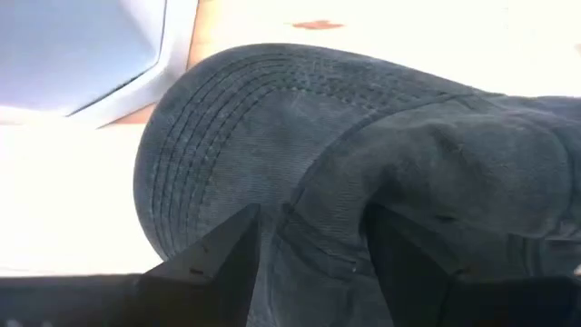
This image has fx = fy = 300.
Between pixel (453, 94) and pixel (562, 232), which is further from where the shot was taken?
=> pixel (453, 94)
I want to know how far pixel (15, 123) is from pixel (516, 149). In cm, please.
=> 28.8 cm
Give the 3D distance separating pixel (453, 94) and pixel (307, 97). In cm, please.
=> 5.9 cm
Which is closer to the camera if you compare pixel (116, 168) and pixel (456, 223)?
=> pixel (456, 223)
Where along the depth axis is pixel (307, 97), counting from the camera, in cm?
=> 12.8 cm
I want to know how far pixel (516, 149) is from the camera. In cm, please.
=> 9.3 cm
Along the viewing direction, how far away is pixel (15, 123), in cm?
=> 20.5 cm
